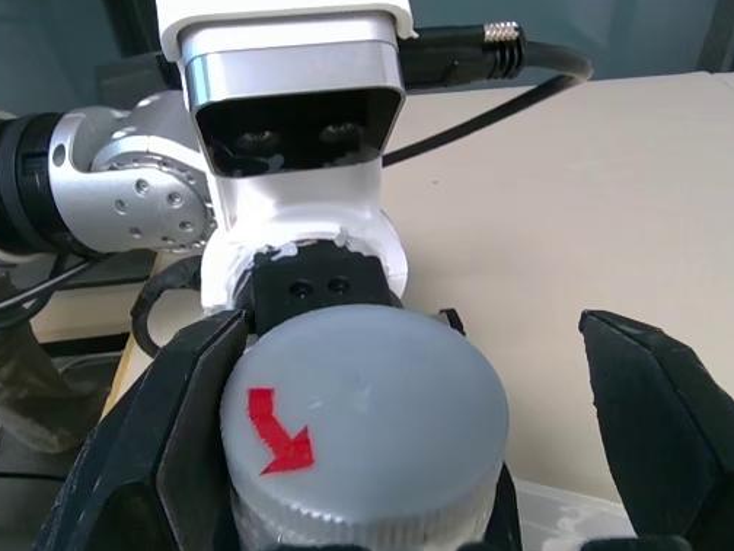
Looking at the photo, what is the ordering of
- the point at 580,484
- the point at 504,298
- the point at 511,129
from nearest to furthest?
1. the point at 580,484
2. the point at 504,298
3. the point at 511,129

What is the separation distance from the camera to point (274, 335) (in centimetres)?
11.2

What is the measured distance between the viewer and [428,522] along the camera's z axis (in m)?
0.085

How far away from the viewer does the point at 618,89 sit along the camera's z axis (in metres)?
0.663

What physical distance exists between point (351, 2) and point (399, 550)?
4.53 inches

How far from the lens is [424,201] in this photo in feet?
1.607

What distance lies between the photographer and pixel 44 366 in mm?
906

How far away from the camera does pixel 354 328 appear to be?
11.3 cm

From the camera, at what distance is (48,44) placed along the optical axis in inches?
45.19

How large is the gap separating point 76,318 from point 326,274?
1.037 metres

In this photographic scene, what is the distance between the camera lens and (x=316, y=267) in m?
0.164

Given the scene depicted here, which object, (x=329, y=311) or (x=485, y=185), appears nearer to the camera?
(x=329, y=311)

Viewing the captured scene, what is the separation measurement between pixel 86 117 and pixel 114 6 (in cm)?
110.6

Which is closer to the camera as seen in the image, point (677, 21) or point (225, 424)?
point (225, 424)

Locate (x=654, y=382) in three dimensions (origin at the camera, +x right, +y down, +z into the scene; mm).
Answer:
(48, 18, 94)

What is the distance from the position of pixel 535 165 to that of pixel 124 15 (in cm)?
97.6

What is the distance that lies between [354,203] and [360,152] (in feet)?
0.069

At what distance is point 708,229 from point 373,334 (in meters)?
0.411

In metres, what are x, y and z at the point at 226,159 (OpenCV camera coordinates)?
(-0.038, -0.031, 0.154)

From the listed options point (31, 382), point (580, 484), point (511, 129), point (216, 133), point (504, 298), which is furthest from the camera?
point (31, 382)

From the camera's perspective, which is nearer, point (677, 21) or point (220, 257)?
point (220, 257)

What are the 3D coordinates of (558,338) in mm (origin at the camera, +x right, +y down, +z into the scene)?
(119, 40, 354)

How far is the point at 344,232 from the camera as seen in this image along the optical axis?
176 mm
